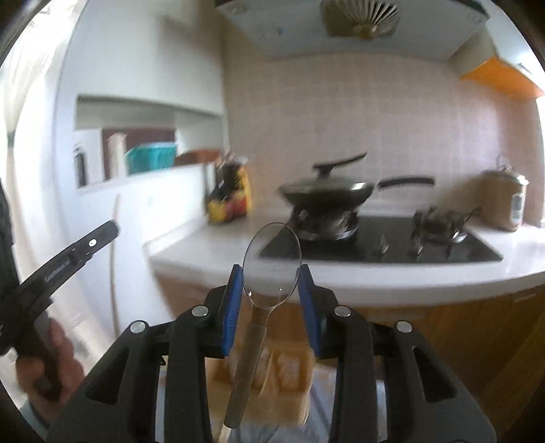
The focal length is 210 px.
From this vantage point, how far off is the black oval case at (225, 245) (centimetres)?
The camera can't see the black oval case from here.
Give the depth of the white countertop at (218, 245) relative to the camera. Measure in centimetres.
63.5 cm.
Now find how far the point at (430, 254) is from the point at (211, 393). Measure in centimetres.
56.5 cm.
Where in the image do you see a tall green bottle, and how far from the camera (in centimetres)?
This image doesn't seem to have a tall green bottle in it.
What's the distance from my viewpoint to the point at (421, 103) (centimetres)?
64.9 cm.
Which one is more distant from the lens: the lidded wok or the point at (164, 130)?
The point at (164, 130).
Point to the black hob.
(382, 245)
